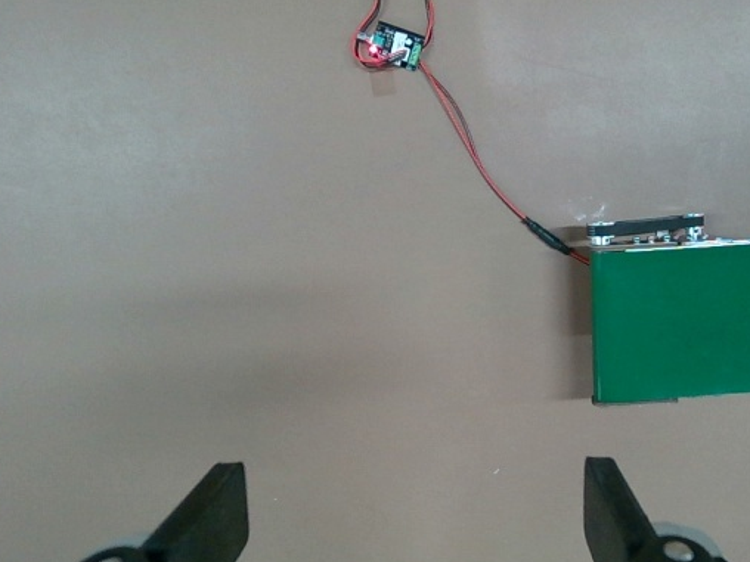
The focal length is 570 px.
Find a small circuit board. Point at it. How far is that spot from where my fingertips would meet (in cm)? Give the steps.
Where the fingertips would meet: at (419, 473), depth ~ 16.4 cm
Small circuit board: at (389, 40), depth ~ 56.5 cm
Ahead = object depth - fingertip depth = 56.5 - 16.4 = 40.1 cm
Right of the fingertips ~ -5.5 cm
Down from the fingertips ~ -27.7 cm
Straight-line distance = sqrt(ahead**2 + right**2 + down**2) = sqrt(40.1**2 + (-5.5)**2 + (-27.7)**2) = 49.0 cm
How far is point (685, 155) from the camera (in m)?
0.591
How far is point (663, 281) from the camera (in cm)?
54.0
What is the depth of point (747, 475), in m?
0.643
